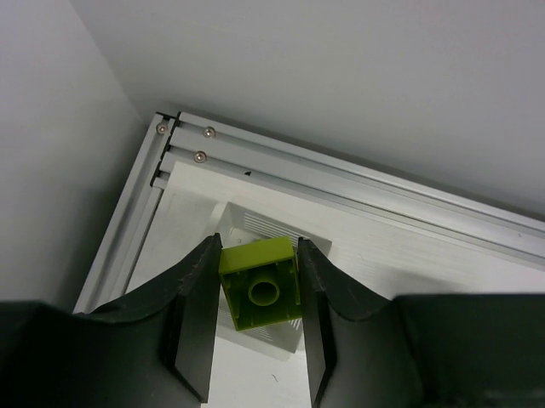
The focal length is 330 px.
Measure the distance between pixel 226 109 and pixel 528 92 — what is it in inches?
10.26

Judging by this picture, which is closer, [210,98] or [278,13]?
[278,13]

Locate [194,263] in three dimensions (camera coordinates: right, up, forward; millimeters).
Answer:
(-27, -20, 109)

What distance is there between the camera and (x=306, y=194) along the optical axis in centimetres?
35.1

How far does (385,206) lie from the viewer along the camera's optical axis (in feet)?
1.162

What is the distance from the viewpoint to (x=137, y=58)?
31.5 centimetres

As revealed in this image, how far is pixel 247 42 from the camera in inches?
9.96

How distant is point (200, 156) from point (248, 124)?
65mm

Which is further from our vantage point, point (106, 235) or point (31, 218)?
point (106, 235)

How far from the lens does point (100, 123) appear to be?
361 millimetres

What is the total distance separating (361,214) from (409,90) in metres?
0.136

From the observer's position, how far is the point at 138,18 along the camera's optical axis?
0.262 m

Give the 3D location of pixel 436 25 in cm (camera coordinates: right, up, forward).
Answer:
(9.5, 10.6, 19.5)

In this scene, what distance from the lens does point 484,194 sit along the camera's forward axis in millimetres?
374

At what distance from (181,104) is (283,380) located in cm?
30.3

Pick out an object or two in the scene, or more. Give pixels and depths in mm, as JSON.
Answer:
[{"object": "yellow-green brick", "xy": [261, 292], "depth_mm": 141}]

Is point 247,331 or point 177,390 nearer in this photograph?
point 177,390

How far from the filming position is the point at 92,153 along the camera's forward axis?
364 millimetres
